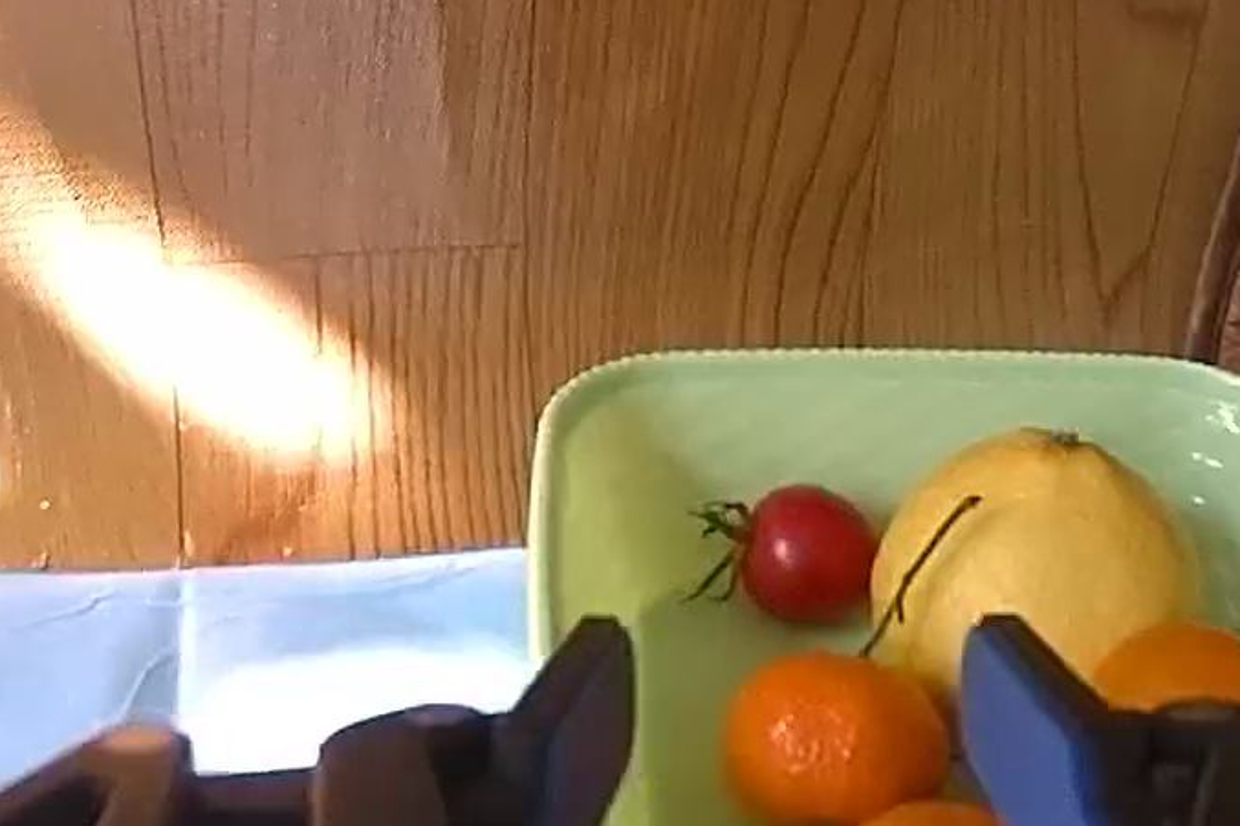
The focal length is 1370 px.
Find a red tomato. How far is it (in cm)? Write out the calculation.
Pixel: (801, 557)
Opposite edges: (786, 621), (789, 486)
Size in the image = √((789 - 786)² + (621 - 486)²) = 135 px
Physical size ≈ 2.8 cm
Distance from the camera = focal length × physical size / size in the image = 1370 × 2.8 / 135 = 28.4 cm
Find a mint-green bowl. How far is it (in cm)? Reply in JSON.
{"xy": [740, 416], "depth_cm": 29.5}
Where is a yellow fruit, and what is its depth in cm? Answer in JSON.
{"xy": [1065, 541], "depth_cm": 24.0}
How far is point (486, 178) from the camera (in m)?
0.311
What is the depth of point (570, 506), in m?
0.254
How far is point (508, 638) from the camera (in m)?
0.272
